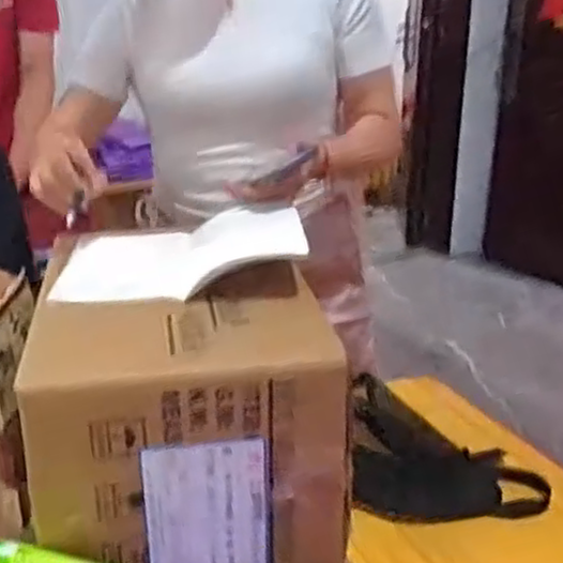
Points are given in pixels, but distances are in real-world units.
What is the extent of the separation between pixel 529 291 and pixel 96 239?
6.200 ft

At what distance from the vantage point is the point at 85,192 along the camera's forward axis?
2.694 feet

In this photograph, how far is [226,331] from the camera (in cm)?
68.7

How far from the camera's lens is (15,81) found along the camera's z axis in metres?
1.475

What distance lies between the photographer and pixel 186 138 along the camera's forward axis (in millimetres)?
1078

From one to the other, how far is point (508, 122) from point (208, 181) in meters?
1.935

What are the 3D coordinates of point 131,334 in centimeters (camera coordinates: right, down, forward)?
(-13.8, 4.8, 68.1)

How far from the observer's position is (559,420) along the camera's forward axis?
7.751 feet

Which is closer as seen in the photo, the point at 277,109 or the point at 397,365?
the point at 277,109

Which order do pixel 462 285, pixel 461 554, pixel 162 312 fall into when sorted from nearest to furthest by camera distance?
pixel 162 312, pixel 461 554, pixel 462 285

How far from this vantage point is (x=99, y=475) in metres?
0.637

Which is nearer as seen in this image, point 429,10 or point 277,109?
point 277,109

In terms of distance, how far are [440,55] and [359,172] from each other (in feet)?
6.074

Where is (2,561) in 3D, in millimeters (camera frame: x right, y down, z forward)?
(-235, 235, 622)

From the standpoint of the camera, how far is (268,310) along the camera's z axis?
723 mm

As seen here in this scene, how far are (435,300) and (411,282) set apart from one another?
105 mm

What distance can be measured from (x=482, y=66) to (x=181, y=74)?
1.910 m

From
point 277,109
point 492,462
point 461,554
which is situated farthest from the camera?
point 277,109

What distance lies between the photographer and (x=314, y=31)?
101.5cm

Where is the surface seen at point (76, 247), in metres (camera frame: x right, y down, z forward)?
(-0.242, -0.040, 0.872)

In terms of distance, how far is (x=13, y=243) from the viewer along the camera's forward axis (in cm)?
117.0

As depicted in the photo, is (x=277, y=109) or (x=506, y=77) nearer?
(x=277, y=109)

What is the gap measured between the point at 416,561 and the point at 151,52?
724 millimetres
